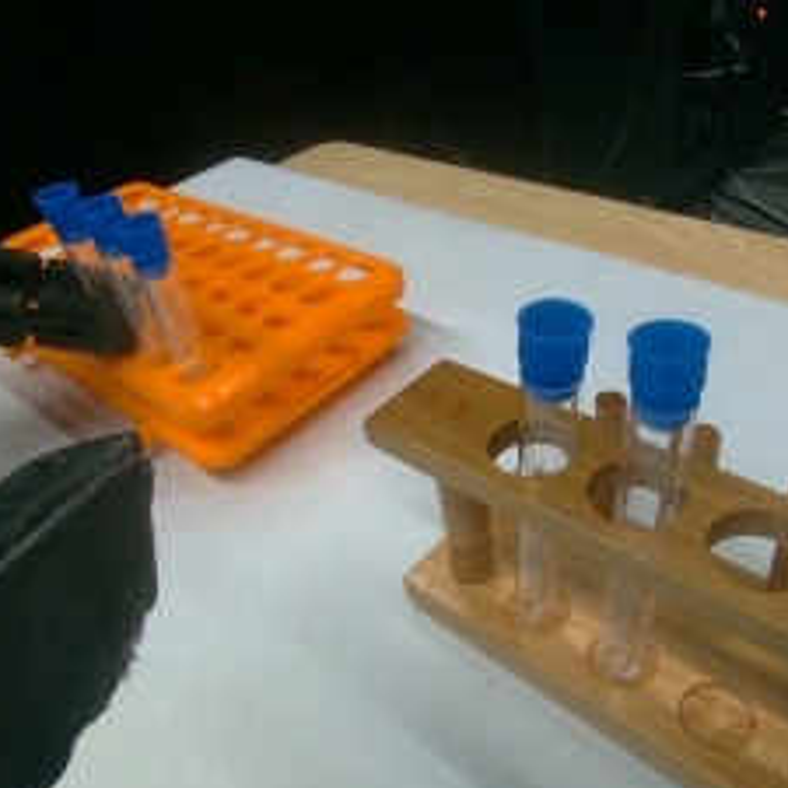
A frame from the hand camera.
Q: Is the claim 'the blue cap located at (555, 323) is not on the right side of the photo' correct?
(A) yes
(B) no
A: (B) no
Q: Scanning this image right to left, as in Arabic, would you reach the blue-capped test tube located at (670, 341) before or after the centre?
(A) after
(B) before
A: (B) before
